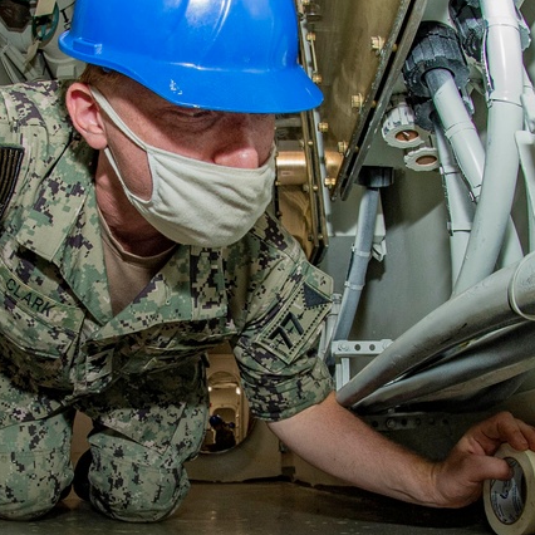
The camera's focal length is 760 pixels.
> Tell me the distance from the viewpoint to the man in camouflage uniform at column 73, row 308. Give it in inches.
Somewhere near 36.3 in.
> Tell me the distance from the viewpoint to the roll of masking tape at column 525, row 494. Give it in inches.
Somewhere near 32.9 in.
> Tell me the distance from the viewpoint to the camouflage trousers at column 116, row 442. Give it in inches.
Somewhere near 48.6 in.
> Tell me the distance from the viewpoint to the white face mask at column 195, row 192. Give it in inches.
Somewhere near 29.7 in.
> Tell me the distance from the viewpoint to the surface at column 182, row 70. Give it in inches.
Somewhere near 29.5 in.
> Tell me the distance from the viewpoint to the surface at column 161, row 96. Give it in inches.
Somewhere near 29.1 in.
